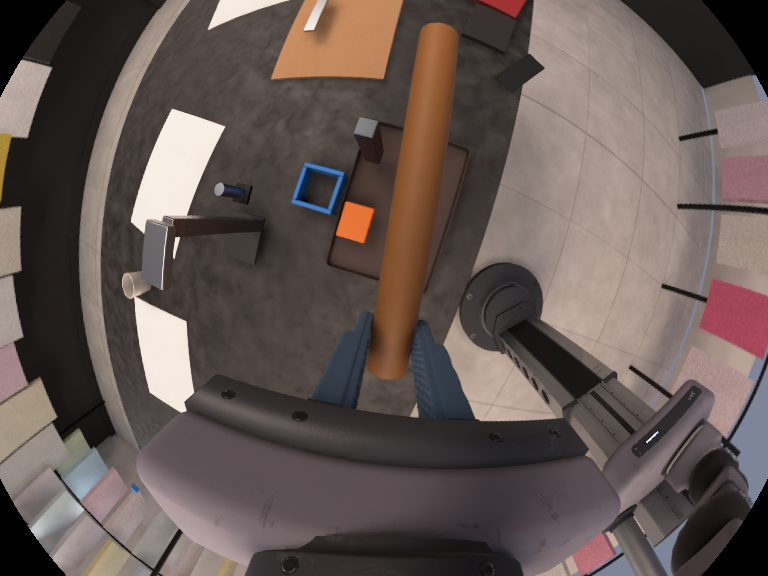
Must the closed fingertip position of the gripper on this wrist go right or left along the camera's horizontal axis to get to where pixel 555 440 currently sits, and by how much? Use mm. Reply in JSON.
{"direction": "right", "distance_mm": 49}

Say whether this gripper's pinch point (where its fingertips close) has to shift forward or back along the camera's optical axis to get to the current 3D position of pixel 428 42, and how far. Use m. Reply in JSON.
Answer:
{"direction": "back", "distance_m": 0.078}

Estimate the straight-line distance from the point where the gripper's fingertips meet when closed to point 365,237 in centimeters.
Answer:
24.7

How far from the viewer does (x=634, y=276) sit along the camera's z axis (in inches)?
46.65

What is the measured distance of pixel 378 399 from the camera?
52.5 centimetres

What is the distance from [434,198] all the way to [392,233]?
3.6 cm

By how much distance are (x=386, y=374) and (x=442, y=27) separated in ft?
0.887

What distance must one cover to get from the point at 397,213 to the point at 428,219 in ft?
0.066

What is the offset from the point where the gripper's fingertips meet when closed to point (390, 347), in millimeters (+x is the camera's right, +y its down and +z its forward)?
(-2, 8, -31)

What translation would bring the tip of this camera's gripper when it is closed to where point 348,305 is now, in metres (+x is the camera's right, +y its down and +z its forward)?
(-0.073, -0.001, 0.276)

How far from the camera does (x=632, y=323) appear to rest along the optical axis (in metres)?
1.255

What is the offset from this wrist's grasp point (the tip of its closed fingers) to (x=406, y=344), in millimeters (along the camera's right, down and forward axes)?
(9, 6, -27)

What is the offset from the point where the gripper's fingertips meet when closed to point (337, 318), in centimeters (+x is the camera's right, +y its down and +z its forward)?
(-9.6, 2.5, 28.2)

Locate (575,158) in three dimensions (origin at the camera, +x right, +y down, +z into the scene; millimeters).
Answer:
(1102, -745, 1067)

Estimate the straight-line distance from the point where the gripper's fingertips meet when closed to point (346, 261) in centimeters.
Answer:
27.8

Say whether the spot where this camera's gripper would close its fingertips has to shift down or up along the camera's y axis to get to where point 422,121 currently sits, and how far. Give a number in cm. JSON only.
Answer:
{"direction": "up", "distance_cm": 14.1}

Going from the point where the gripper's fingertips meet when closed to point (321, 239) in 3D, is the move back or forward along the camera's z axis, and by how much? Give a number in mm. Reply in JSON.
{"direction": "forward", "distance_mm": 251}

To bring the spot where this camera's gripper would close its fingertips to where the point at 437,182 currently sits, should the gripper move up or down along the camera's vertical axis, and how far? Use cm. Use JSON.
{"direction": "up", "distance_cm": 10.1}

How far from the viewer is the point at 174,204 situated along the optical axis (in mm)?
447

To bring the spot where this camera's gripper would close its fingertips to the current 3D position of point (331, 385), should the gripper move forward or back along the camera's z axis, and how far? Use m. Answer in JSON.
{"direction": "back", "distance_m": 0.107}
